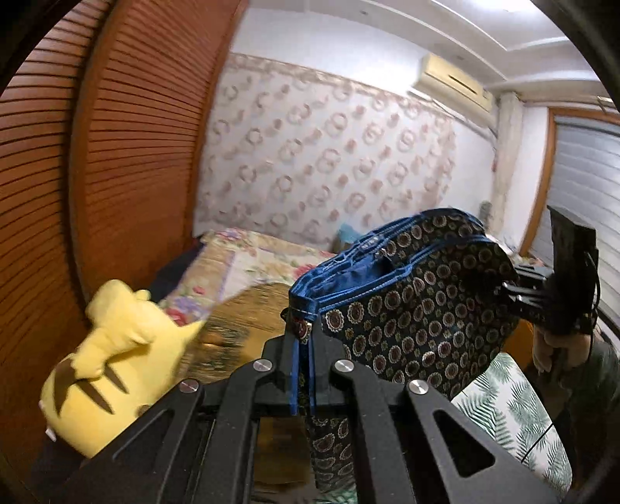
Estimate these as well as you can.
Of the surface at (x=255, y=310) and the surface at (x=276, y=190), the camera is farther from the surface at (x=276, y=190).
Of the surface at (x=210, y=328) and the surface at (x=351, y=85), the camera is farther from the surface at (x=351, y=85).
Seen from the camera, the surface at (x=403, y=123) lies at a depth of 166 centimetres.
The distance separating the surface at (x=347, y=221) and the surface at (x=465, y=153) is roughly 139 centimetres.
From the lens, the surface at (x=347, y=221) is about 201 centimetres away.
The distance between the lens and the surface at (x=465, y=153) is 174 centimetres.
